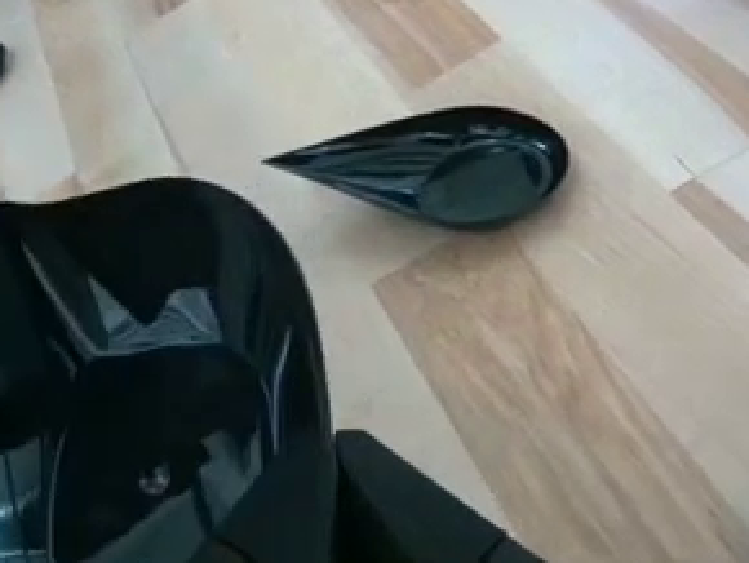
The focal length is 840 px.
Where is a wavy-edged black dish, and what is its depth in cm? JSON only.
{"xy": [455, 166], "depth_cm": 27.8}
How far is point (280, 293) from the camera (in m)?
0.141
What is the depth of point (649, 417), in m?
0.218
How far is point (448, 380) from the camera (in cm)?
24.9
